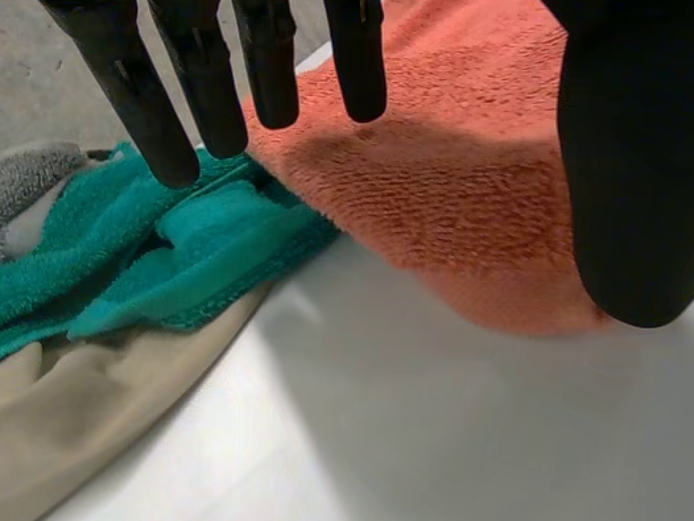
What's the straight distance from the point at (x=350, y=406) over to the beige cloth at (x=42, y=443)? 107 mm
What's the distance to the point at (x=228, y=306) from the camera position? 205 mm
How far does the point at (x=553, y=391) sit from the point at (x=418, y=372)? 36 mm
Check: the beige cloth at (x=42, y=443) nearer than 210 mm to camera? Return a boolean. True
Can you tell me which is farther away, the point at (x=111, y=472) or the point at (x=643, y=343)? The point at (x=111, y=472)
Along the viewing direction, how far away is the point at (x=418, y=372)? 136 mm
